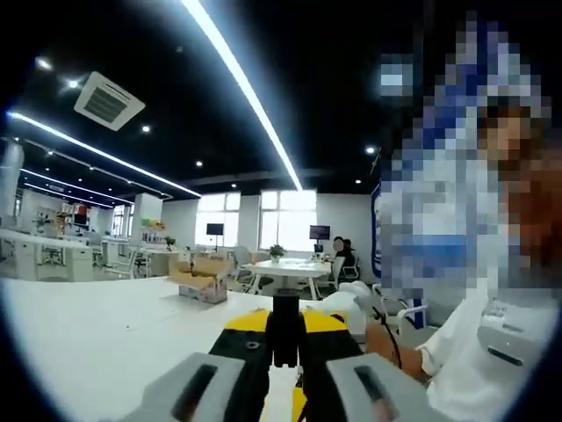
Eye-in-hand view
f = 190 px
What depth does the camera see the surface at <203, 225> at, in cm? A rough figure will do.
538 centimeters.
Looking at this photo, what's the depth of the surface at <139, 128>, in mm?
2234 millimeters.
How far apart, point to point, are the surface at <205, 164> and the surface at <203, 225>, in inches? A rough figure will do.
84 inches.
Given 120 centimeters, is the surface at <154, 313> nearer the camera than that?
Yes.
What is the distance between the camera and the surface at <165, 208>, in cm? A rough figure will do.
571 centimeters.
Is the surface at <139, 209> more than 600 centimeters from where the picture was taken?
No.
